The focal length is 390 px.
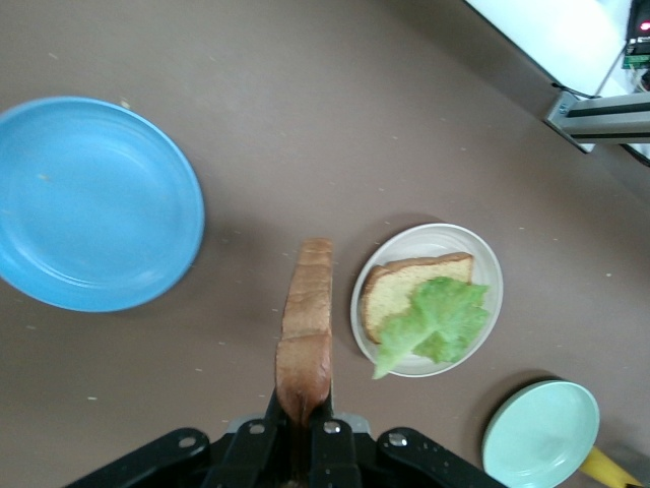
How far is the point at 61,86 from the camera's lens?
35.2 centimetres

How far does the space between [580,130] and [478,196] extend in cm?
13.7

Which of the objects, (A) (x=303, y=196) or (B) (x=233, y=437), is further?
(A) (x=303, y=196)

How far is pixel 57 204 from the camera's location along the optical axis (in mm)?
369

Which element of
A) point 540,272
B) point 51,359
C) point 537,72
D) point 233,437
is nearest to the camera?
point 233,437

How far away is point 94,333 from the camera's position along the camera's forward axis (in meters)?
0.414

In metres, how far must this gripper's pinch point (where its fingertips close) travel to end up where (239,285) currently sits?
0.290

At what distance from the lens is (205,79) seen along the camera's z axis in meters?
0.379

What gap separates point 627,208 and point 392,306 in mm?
374

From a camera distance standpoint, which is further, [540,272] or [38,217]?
[540,272]

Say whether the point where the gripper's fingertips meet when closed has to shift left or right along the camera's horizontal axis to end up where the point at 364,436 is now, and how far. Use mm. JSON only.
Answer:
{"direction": "right", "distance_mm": 21}

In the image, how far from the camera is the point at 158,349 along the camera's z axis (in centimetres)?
43.5

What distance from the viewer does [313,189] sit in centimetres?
43.3

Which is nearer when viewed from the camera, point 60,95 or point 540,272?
point 60,95

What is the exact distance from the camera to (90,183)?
37.1 cm

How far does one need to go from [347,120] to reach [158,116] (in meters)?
0.190

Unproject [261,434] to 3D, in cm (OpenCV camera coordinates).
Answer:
(-1.9, 5.4, 11.3)

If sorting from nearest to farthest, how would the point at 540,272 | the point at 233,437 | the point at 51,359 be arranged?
the point at 233,437
the point at 51,359
the point at 540,272

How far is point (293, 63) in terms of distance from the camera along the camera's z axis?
394 mm

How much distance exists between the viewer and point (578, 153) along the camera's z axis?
0.504 m

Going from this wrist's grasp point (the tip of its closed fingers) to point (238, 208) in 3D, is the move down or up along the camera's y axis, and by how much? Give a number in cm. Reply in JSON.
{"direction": "up", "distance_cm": 10.4}

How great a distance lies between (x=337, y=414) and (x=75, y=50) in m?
0.390

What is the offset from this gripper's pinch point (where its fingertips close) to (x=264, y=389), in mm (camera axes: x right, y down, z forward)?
(-68, 111, 317)

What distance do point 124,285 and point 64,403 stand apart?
156 mm

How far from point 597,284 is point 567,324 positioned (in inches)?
2.90

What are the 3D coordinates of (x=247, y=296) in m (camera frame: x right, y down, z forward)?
(-0.092, 0.054, 0.445)

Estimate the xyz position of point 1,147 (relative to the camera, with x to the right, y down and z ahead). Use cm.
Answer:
(-28.4, -8.7, 33.9)
